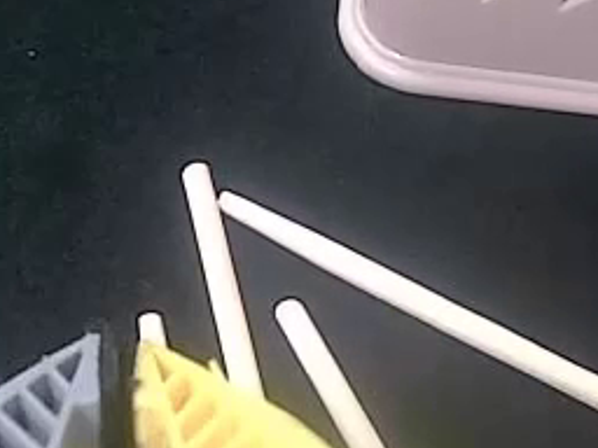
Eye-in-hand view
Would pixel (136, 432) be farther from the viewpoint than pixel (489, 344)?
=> Nope.
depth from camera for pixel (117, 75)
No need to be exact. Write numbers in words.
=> Twenty-three centimetres.
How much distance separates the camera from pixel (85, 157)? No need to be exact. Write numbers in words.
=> Twenty-two centimetres.
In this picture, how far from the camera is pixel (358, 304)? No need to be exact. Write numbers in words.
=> Twenty-one centimetres.
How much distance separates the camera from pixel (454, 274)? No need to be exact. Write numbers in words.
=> Twenty-two centimetres.
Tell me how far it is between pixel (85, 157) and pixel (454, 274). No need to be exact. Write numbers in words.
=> Eight centimetres.
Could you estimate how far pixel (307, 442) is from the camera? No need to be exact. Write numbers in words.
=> Eleven centimetres.
